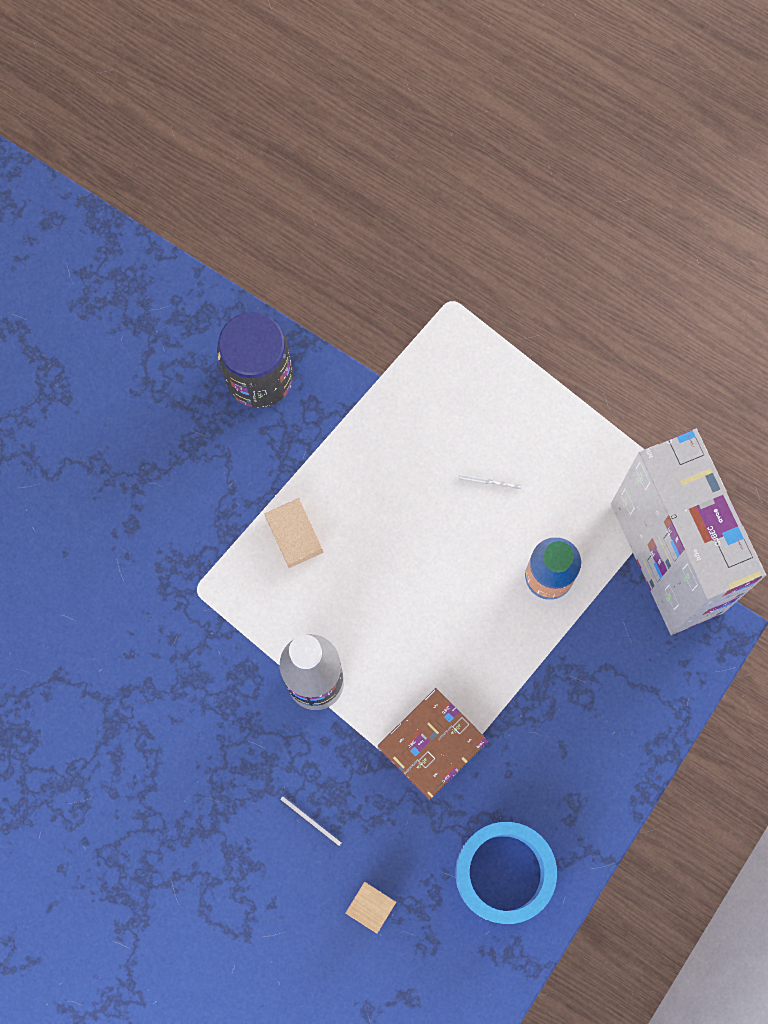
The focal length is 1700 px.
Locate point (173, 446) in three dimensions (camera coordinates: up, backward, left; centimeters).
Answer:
(7.2, -187.0, 23.2)

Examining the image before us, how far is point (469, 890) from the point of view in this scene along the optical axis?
1714mm

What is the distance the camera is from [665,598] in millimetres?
1775

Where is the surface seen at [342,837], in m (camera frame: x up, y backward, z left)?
(-0.340, -1.774, 0.043)

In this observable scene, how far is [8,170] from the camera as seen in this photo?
6.380 feet

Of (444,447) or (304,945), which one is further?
(444,447)

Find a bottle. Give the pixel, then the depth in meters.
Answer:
(312, 671), 1.621 meters

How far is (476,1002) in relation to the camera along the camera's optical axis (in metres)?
1.736

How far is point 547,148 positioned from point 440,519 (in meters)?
1.002

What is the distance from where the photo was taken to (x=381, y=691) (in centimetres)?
180.8

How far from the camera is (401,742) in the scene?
1.769 meters

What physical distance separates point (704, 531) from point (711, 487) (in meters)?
0.044

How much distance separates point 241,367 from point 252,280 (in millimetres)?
860

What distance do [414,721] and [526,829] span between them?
6.32 inches

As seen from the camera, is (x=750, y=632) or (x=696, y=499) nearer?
(x=696, y=499)

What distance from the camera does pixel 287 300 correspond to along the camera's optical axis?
2.593 m

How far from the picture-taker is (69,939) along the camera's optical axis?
5.749ft

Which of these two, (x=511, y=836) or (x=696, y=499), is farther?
(x=511, y=836)
